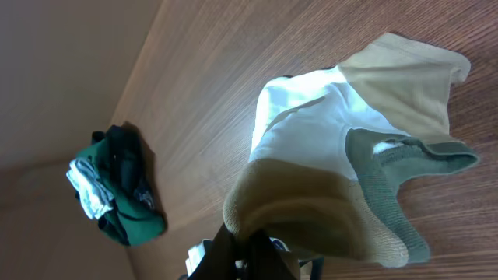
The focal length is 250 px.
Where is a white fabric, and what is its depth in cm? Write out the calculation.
Location: (96, 197)
Opposite edges: (70, 162), (104, 212)
Span in pixels = sqrt((104 - 70)^2 + (212 - 162)^2) = 60 px
Physical span: about 14.0 cm
Distance = focal length * physical span / span in pixels = 250 * 14.0 / 60 = 58.3 cm
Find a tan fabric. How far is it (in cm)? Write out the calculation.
Location: (401, 73)
Opposite edges: (390, 122), (414, 41)
Span in pixels = sqrt((414 - 390)^2 + (122 - 41)^2) = 84 px
Physical span: about 7.1 cm
Distance = focal length * physical span / span in pixels = 250 * 7.1 / 84 = 21.1 cm
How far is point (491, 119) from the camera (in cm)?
18.4
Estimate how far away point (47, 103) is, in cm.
57.7
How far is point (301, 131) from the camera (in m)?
0.17
